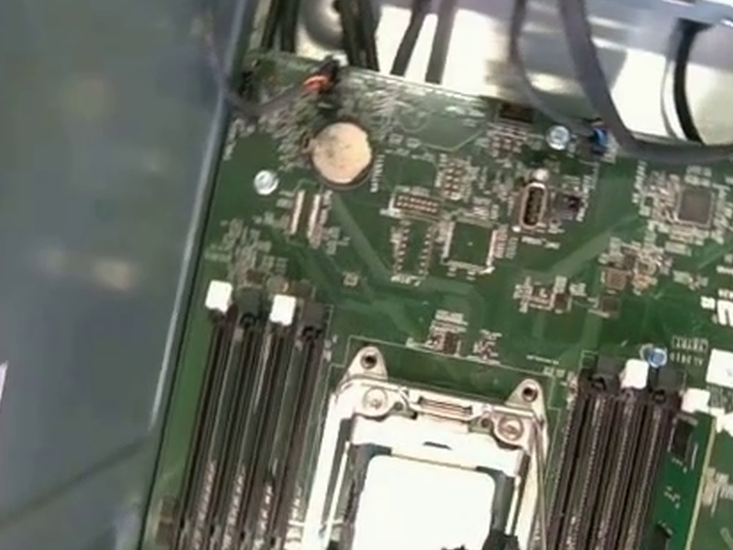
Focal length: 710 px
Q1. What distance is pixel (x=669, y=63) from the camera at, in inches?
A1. 10.0 inches

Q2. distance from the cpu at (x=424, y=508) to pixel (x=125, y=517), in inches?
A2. 3.8 inches

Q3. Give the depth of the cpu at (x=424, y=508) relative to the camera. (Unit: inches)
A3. 9.1 inches

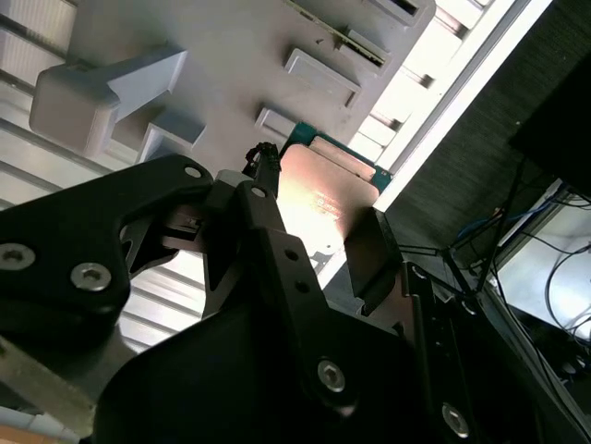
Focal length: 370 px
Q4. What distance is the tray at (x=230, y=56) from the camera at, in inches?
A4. 10.5 inches

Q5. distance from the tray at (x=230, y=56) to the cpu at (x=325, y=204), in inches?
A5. 6.7 inches

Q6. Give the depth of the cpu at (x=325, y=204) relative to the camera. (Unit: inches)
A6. 6.1 inches

